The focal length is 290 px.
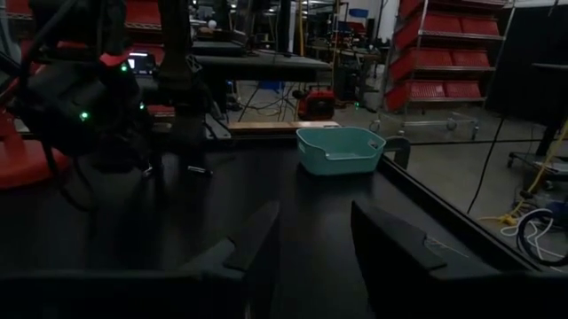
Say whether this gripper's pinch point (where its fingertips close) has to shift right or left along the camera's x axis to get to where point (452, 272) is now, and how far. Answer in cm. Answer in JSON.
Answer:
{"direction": "right", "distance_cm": 2.2}

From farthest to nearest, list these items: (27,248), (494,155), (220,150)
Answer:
(494,155)
(220,150)
(27,248)

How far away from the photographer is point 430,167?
2.595m

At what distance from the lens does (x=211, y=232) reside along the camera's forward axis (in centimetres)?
35.3

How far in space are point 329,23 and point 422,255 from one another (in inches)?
211.21

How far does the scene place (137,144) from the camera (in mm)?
373

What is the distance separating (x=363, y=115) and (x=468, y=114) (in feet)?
4.324

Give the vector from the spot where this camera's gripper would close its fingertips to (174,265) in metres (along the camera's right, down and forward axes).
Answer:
(-0.128, 0.091, 0.192)

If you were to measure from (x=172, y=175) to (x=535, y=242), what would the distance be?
2.079 meters

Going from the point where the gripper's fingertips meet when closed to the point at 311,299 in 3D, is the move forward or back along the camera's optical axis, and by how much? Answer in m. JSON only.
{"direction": "forward", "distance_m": 0.166}

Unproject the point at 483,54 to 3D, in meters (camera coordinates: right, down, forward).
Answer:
(2.213, -1.205, 3.219)

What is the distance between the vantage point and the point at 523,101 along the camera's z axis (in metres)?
3.255

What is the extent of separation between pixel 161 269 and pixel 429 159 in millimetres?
2873

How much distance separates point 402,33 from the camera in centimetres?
305.0

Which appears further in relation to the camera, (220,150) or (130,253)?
(220,150)

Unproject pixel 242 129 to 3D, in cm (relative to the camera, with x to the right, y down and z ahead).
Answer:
(-10.0, -7.2, 66.1)

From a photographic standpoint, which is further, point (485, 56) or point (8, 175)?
point (485, 56)

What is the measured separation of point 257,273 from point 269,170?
0.454 meters

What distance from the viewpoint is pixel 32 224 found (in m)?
0.339

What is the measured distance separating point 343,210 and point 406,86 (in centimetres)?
309.6

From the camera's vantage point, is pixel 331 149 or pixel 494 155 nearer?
pixel 331 149

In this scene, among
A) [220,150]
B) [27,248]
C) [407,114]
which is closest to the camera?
[27,248]

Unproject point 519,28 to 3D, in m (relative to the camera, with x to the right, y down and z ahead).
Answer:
(2.580, -1.471, 3.168)

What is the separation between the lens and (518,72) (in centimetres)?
322.1

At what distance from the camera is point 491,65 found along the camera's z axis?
331.2cm

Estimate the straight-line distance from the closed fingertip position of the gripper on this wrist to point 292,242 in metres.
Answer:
0.254

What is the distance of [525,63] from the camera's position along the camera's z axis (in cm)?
313.1
